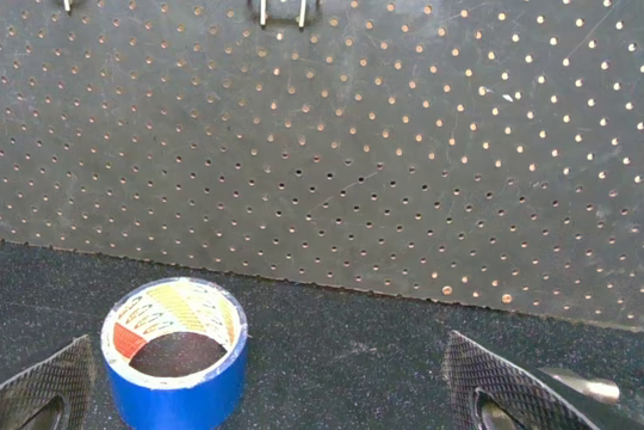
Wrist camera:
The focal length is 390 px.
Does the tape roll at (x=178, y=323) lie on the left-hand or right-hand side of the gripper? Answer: left
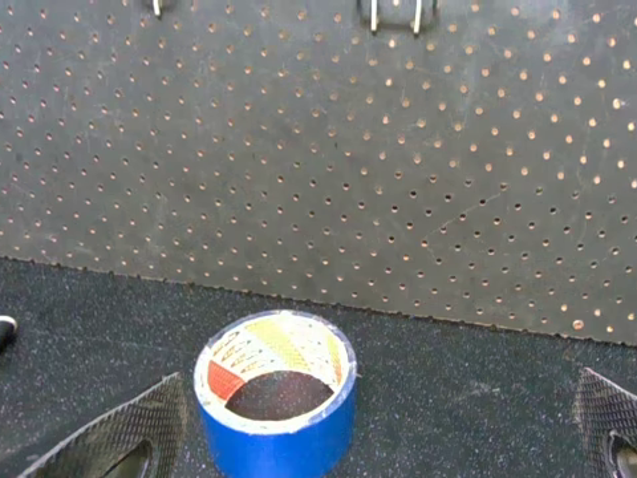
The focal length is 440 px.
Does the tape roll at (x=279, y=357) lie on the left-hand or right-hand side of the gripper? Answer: left
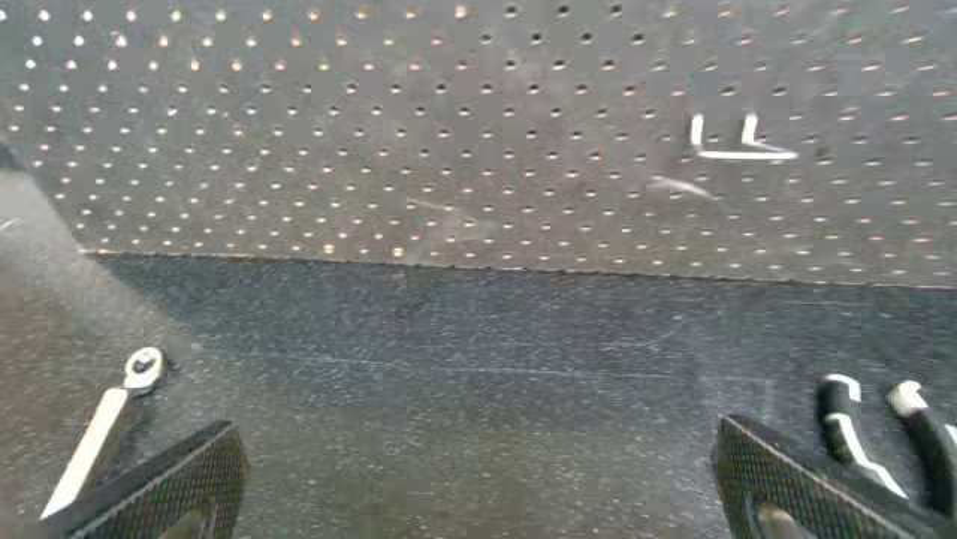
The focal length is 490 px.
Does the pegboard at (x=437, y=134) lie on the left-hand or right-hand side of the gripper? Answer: left
